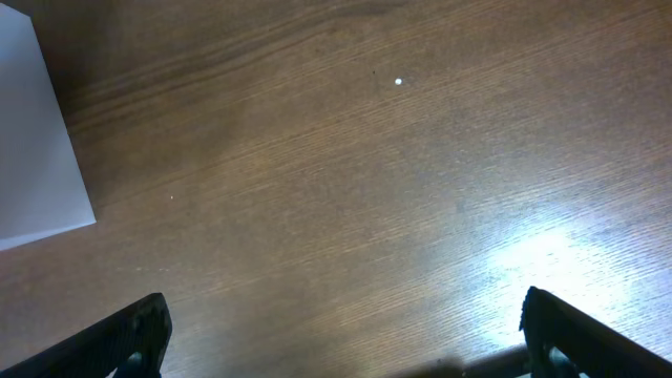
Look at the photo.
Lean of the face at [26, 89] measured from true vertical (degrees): 0
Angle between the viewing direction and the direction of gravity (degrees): 3
